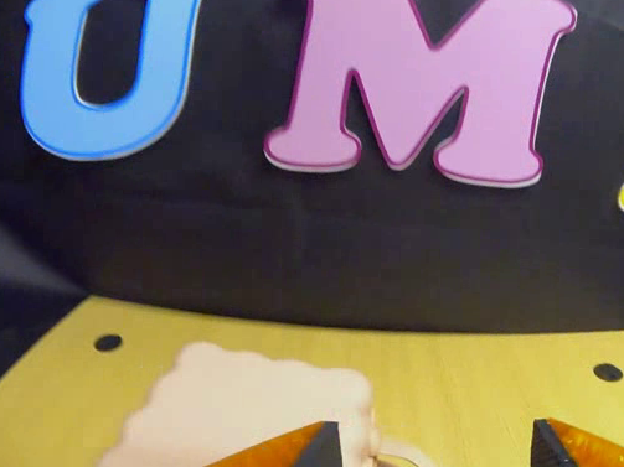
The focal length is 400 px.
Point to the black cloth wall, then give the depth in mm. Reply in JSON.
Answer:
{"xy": [391, 252], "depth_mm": 585}

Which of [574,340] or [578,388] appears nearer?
[578,388]

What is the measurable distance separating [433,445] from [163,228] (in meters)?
0.539

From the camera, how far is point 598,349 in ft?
1.969

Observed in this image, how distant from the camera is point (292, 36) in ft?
1.450

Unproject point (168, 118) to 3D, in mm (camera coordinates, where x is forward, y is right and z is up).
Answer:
(486, -200, 167)

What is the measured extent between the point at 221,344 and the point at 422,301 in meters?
0.377

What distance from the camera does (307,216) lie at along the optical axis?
562mm

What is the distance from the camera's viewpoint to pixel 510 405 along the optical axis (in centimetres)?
51.5

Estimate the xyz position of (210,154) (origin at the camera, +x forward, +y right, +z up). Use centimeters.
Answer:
(52.2, -14.3, 11.9)

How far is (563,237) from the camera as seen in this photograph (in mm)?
531

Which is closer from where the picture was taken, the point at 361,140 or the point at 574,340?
the point at 361,140

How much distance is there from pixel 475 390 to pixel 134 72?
740mm

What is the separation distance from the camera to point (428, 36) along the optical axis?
16.65 inches

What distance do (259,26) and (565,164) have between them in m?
0.475

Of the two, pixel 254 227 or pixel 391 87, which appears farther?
pixel 254 227

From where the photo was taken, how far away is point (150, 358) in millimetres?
651

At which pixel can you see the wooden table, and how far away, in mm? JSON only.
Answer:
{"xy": [503, 388], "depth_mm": 552}

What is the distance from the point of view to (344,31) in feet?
1.418

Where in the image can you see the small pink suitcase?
(242,406)
